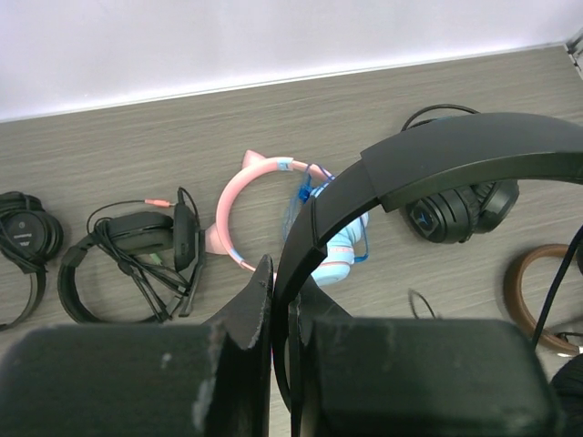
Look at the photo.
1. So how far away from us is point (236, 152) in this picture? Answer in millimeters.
Close to 558mm.
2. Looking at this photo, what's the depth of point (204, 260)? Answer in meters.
Somewhere near 0.474m.
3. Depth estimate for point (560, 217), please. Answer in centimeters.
55.9cm from the camera.
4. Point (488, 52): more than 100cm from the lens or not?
no
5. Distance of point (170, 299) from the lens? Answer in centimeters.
Around 47.4cm.
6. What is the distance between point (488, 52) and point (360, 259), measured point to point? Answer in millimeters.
Somewhere around 489mm.
